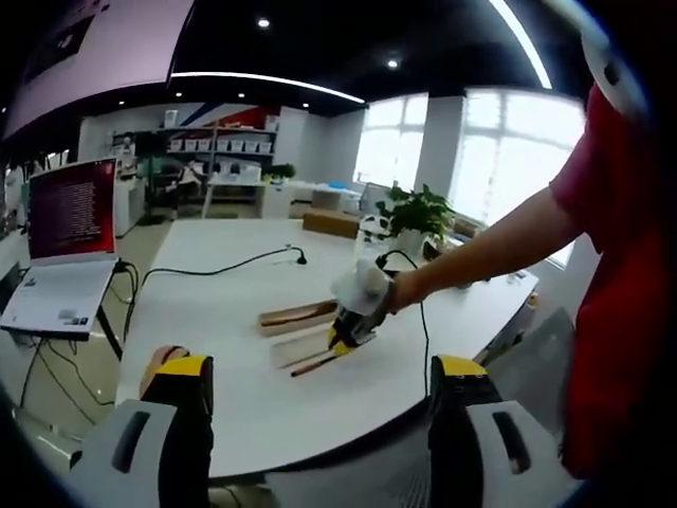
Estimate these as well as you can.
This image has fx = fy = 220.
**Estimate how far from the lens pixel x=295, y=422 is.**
269 millimeters

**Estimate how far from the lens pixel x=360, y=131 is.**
4368 millimeters

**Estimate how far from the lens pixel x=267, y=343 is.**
416 millimeters

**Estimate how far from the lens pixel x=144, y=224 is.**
2869 millimeters

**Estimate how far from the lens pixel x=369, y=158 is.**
4133 millimeters

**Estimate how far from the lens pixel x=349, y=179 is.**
4790 millimeters

